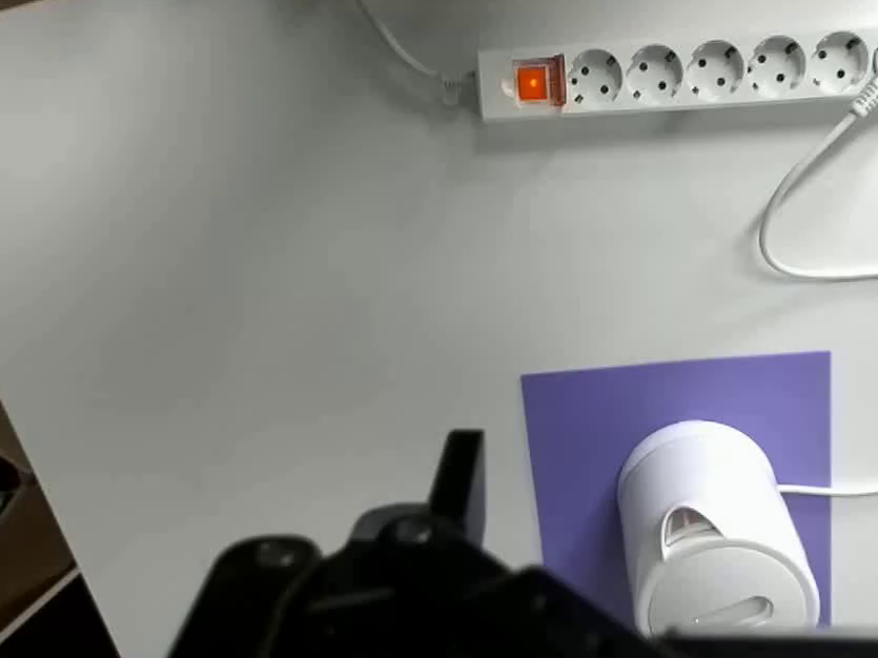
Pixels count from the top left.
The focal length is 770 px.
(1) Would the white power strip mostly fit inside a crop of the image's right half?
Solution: yes
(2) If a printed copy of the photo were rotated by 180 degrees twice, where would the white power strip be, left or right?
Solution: right
